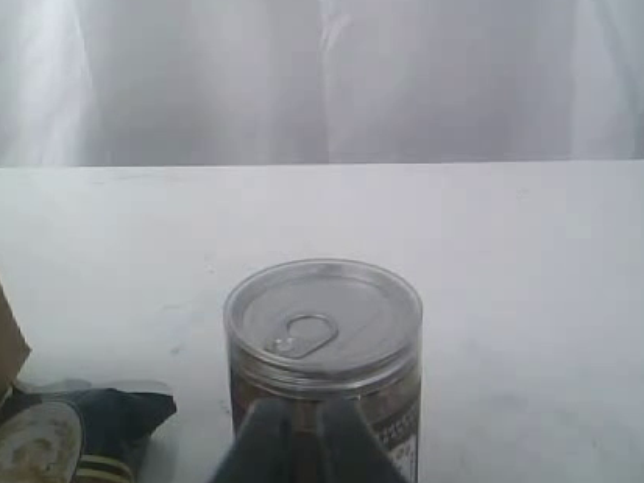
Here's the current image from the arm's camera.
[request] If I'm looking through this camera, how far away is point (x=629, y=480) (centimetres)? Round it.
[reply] 38 cm.
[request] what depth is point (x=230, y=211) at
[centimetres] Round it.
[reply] I'd say 67 cm.
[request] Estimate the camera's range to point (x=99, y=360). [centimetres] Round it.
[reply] Looks like 47 cm.
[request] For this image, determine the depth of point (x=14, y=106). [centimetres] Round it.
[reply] Roughly 83 cm from the viewpoint.
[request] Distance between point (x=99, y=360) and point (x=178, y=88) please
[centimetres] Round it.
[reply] Close to 41 cm.
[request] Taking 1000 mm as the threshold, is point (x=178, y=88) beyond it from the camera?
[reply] Nope
